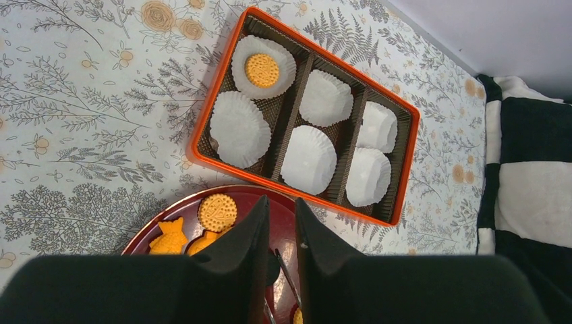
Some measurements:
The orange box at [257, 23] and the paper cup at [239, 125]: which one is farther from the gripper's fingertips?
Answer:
the orange box
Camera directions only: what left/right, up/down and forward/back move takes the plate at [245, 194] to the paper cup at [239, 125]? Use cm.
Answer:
0.8 cm to the left, 9.0 cm up, 0.1 cm back
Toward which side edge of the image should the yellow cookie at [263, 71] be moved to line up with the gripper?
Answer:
right
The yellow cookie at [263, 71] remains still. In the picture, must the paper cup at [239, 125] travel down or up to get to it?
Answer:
up
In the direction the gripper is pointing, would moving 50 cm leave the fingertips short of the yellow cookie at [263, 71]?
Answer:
no
